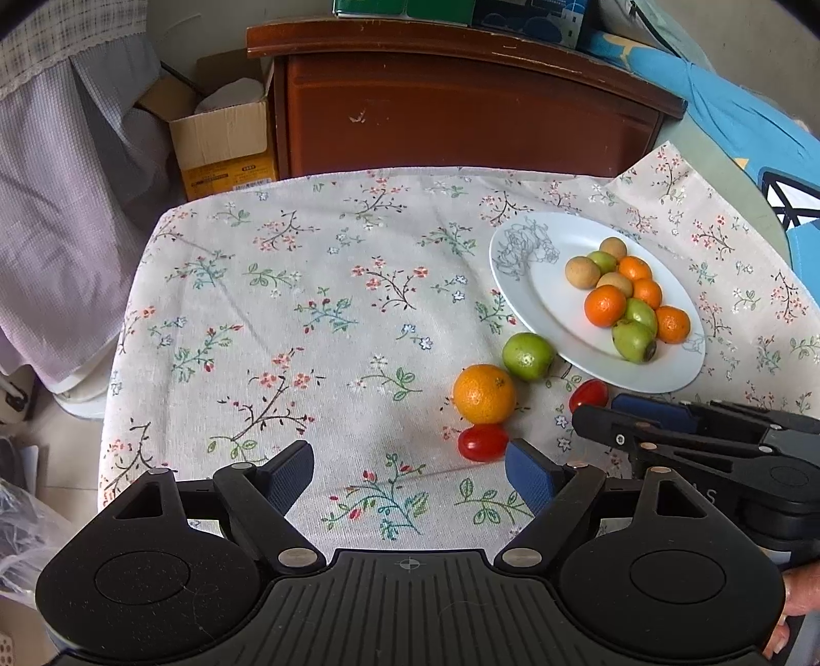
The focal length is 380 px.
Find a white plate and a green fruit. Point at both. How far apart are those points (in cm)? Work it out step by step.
White plate: at (531, 253), depth ≈ 30.6 cm
Green fruit: at (528, 354), depth ≈ 21.8 cm
Difference across the image ≈ 9.2 cm
Depth difference = 30.6 − 21.8 = 8.8 cm
Straight-line distance = √(difference across the image² + depth difference²) = √(9.2² + 8.8²) = 12.7 cm
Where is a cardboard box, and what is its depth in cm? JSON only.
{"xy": [223, 149], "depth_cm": 38.4}
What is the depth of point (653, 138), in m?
0.375
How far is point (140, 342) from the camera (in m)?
0.213
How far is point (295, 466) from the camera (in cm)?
12.1
